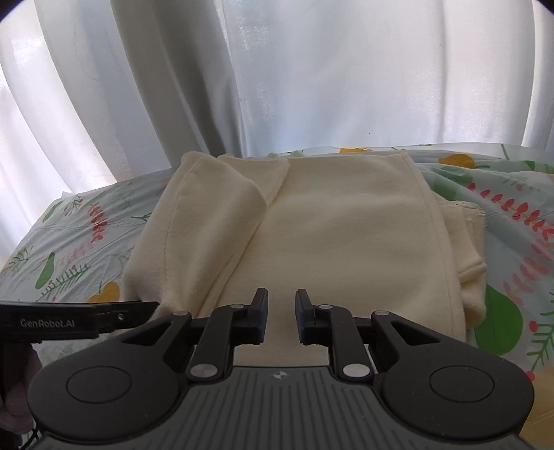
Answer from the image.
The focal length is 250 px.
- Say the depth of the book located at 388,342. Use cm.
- book not found
- For this image, determine the depth of the garment located at 346,235. Use cm.
- about 21.4 cm
